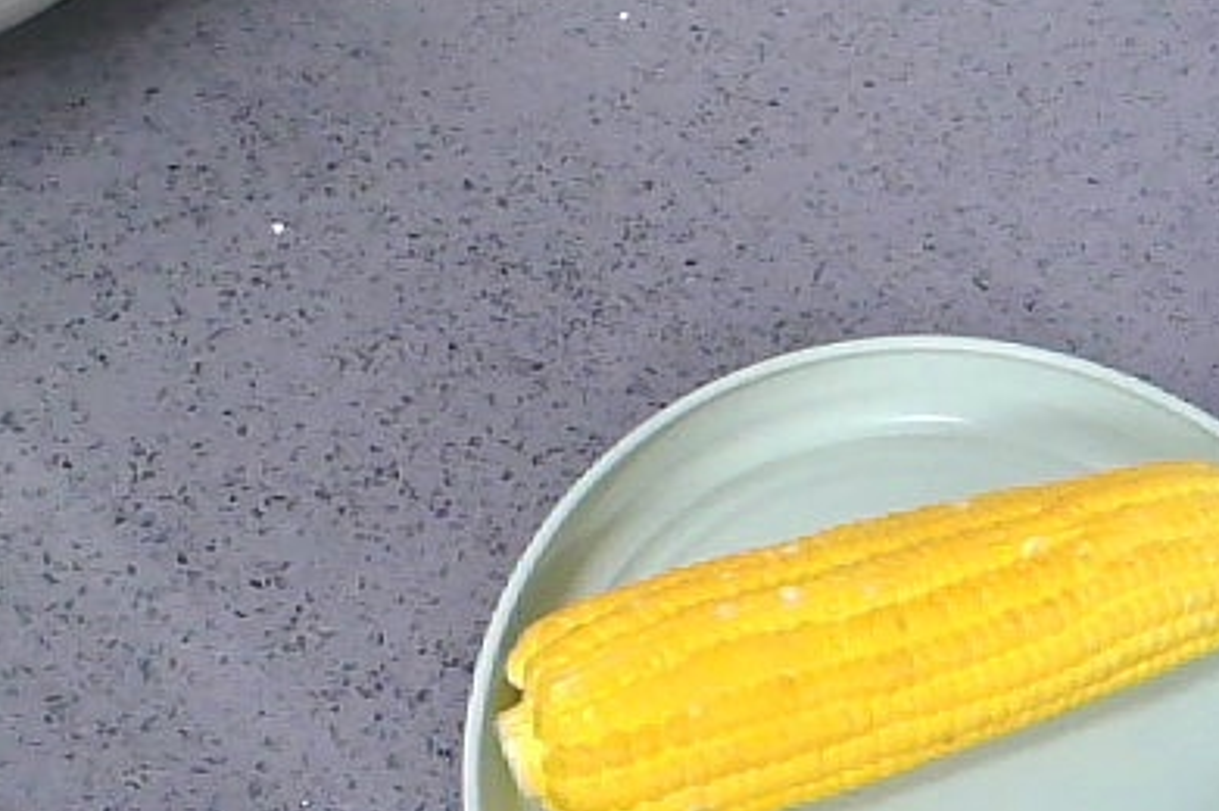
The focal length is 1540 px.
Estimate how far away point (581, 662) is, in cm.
27.2
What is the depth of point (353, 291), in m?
0.36
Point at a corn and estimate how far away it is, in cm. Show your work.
Position in the image: (715, 694)
Edge pixels: (907, 511), (981, 740)
Span in pixels = sqrt((981 - 907)**2 + (740 - 511)**2) = 241 px
Physical span ~ 4.5 cm
Depth = focal length * physical span / span in pixels = 1540 * 4.5 / 241 = 28.8 cm
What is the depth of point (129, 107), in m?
0.38
